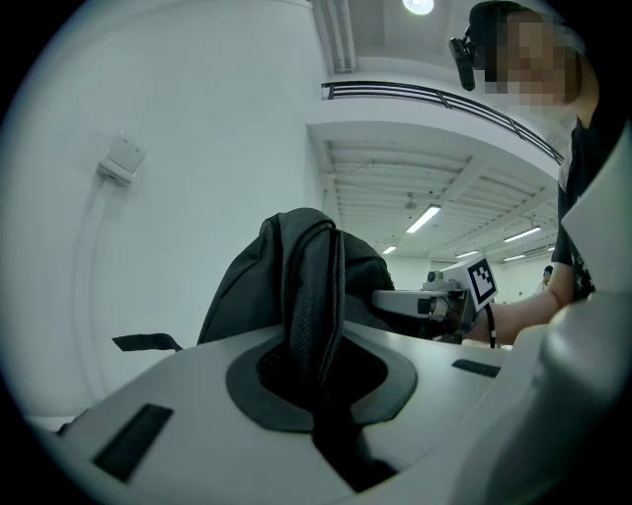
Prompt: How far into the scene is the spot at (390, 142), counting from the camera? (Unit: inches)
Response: Approx. 55.1 inches

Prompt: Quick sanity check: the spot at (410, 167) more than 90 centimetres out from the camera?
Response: Yes

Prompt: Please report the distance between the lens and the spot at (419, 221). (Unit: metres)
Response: Approx. 2.449 metres

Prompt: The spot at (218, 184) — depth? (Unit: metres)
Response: Approx. 0.407 metres

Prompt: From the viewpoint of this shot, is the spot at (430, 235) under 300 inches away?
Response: Yes

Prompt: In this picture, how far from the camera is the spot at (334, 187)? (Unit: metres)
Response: Approx. 2.417 metres

